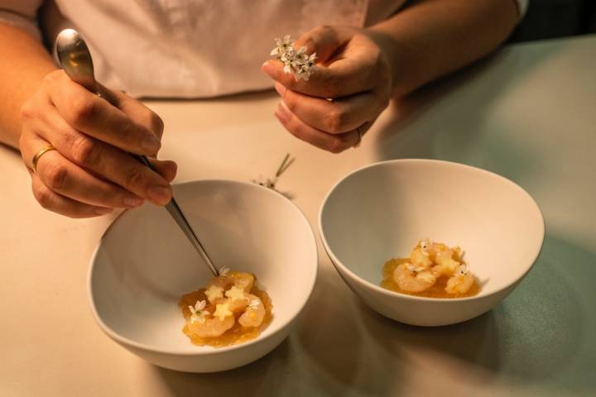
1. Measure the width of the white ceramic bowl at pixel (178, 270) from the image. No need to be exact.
Around 16 centimeters, I'd say.
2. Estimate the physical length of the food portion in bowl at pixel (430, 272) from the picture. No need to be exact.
That's around 6 centimeters.
